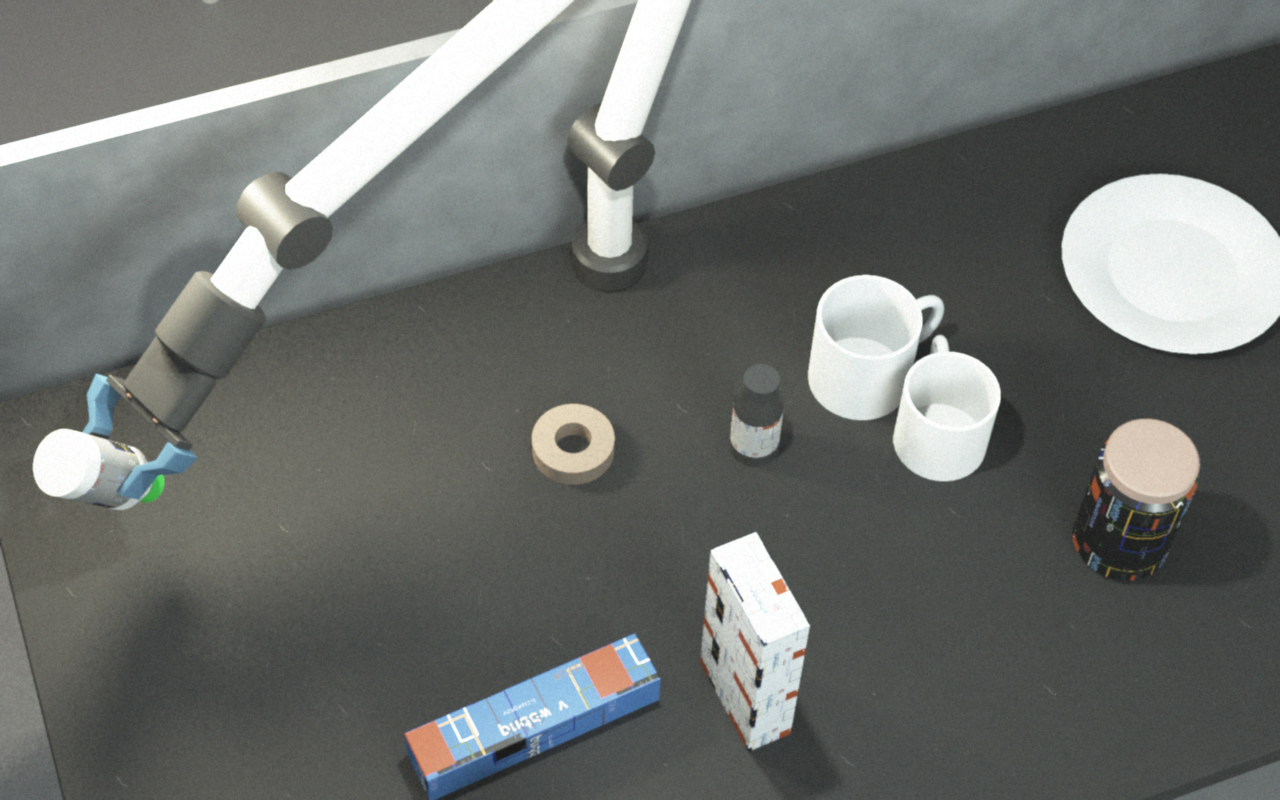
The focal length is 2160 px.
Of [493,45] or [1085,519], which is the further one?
[1085,519]

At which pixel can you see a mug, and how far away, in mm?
[867,331], 1934 mm

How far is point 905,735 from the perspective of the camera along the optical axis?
1.726 metres

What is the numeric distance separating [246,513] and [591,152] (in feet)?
1.387

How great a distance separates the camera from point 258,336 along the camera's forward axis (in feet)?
6.349

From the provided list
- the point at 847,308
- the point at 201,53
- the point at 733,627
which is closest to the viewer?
the point at 733,627

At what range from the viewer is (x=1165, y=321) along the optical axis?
1.961 m

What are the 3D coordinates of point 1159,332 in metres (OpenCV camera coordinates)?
(0.467, -0.061, 1.945)

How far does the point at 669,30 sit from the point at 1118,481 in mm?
511

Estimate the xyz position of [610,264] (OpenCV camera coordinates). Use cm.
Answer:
(-2.7, -12.2, 194.6)

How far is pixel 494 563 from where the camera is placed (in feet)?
5.930

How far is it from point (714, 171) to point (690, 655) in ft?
1.636

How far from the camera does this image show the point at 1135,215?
202.9cm

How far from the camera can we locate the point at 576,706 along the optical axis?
169.1 cm

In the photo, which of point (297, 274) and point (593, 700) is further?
point (297, 274)

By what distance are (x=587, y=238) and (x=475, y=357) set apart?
0.151m

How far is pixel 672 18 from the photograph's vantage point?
1.751 m

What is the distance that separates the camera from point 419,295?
1.965 meters

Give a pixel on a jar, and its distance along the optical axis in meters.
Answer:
[1136, 499], 1.713 meters
